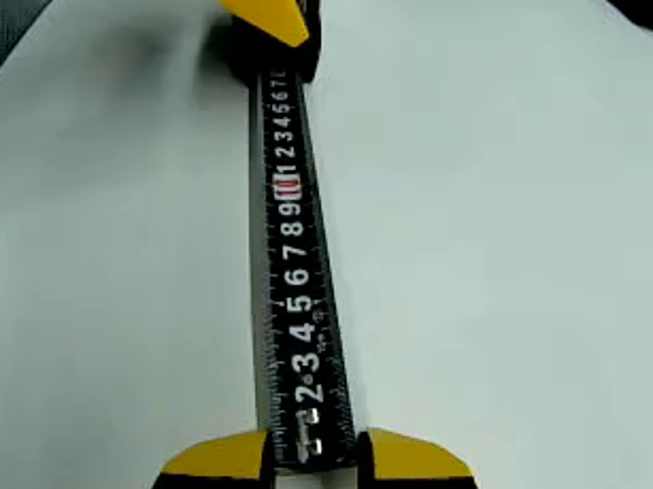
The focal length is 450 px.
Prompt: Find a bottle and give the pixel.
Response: I'd need a view that shows the bottle, and this one doesn't.

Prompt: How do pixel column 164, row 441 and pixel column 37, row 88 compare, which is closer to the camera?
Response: The closer one is pixel column 164, row 441.

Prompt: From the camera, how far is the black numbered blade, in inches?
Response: It's roughly 5.8 inches from the lens.

